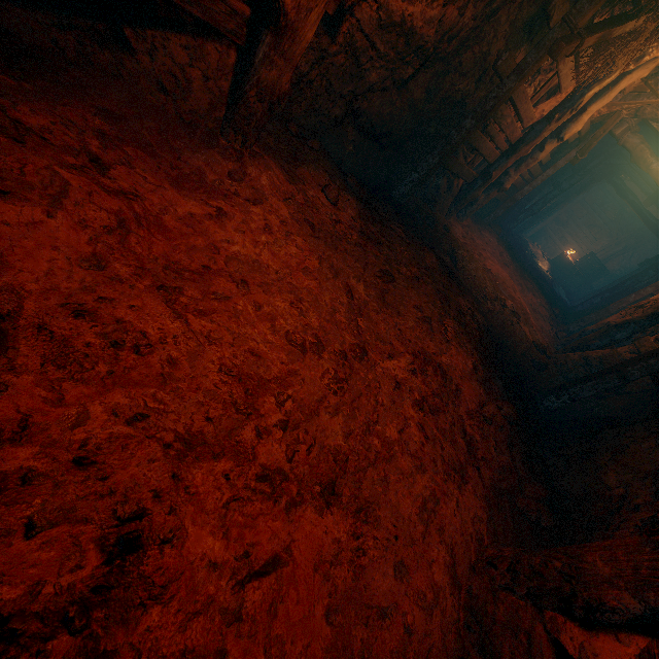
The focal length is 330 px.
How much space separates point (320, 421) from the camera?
215 cm

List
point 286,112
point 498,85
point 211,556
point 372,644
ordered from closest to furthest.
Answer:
point 211,556, point 372,644, point 286,112, point 498,85

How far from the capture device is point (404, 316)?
3564 millimetres

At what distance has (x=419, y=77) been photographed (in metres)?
4.41

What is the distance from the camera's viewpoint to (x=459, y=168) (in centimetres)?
652

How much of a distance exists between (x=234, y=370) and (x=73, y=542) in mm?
960

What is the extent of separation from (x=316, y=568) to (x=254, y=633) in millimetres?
441

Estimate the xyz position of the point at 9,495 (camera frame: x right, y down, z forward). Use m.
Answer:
(-1.05, 0.55, 1.08)

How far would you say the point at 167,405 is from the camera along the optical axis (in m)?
1.56

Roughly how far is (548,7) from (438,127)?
210 centimetres

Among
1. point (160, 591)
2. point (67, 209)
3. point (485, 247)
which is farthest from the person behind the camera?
point (485, 247)

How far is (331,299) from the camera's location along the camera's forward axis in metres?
2.99

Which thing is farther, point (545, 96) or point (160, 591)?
point (545, 96)

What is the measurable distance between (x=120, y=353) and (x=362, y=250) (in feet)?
9.44

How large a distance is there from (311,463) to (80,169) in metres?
2.21

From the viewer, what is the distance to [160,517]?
1292 millimetres

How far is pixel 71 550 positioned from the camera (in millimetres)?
1079

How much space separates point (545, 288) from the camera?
40.0ft

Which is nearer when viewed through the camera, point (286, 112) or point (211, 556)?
point (211, 556)

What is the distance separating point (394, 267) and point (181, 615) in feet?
12.1

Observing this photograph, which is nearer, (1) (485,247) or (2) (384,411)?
(2) (384,411)

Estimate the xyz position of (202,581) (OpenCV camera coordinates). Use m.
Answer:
(-0.49, 0.96, 1.26)

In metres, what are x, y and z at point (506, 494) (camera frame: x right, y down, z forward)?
(1.68, 1.57, 3.13)
